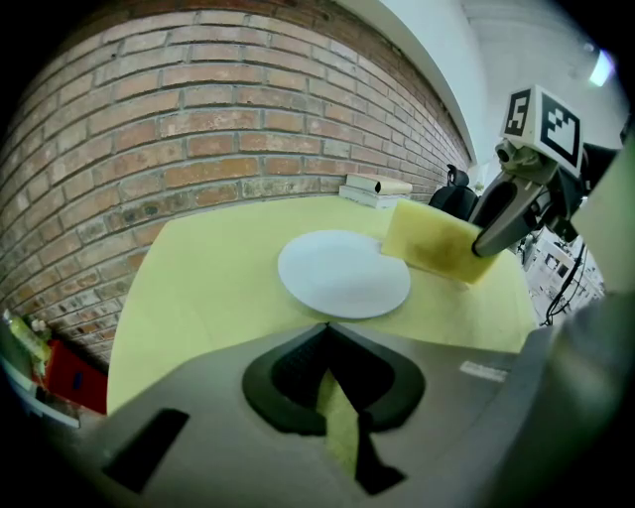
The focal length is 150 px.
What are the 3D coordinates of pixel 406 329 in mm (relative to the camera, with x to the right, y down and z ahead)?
(74, 69, 112)

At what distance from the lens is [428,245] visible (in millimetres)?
161

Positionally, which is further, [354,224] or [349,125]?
[349,125]

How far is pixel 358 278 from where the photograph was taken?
16.1cm

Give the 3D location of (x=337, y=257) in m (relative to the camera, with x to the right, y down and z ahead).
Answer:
(0.021, 0.007, 0.190)

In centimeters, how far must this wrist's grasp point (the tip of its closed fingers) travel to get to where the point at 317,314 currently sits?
1.8

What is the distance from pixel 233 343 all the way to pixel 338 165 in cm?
54.2

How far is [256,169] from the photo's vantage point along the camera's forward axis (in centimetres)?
33.9

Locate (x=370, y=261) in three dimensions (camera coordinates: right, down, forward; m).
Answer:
(0.063, 0.013, 0.188)

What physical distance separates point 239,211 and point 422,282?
0.378 metres

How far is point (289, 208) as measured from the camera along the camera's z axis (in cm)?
35.1

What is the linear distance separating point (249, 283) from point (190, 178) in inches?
12.70

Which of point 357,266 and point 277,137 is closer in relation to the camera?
point 357,266

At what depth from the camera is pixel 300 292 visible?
130mm

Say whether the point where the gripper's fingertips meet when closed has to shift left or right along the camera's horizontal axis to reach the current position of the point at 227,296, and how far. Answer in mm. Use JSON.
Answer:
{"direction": "left", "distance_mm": 99}

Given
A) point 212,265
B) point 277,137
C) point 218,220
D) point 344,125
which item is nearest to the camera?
point 212,265

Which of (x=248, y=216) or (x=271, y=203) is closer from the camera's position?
(x=248, y=216)

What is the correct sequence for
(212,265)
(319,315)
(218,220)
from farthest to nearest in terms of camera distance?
(218,220) → (212,265) → (319,315)

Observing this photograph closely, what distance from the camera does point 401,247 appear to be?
0.593 ft

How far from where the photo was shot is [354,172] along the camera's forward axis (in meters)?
0.523

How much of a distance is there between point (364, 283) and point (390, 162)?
69.9 centimetres

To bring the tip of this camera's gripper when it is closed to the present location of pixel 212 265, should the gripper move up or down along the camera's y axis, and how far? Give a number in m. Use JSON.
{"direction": "up", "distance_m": 0.036}

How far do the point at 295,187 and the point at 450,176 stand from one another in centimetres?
135.5

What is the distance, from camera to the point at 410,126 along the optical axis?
559 mm

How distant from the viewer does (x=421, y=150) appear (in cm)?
70.2

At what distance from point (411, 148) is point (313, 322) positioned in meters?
0.947

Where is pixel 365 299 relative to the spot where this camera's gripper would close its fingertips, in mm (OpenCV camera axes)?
(33, -10, 22)
